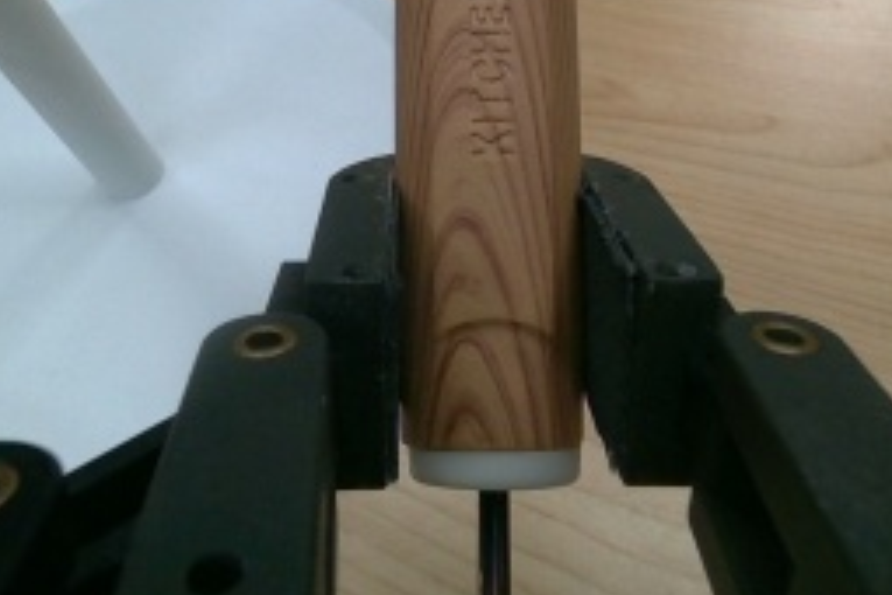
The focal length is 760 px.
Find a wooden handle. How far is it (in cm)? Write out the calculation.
Pixel: (487, 78)
Edge pixels: (400, 115), (578, 115)
Apparent size = 578 - 400 = 178 px
Actual size ≈ 2.2 cm
Depth = focal length × actual size / apparent size = 760 × 2.2 / 178 = 9.4 cm
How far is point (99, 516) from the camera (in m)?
0.06
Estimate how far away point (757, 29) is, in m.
0.25
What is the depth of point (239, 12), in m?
0.27
